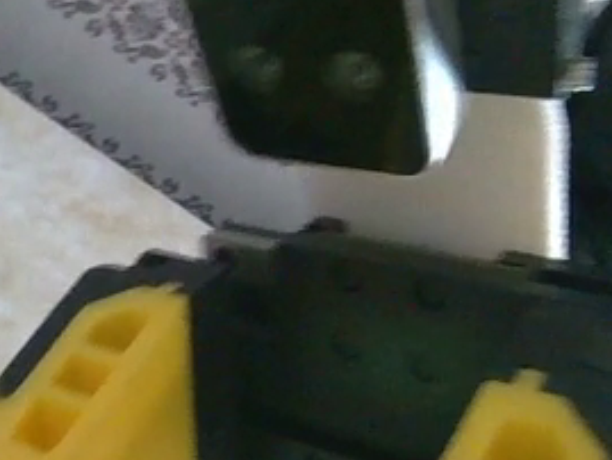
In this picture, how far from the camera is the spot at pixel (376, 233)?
19 centimetres
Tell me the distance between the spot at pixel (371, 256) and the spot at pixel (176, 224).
49 centimetres
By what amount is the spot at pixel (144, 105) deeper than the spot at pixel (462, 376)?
54 centimetres
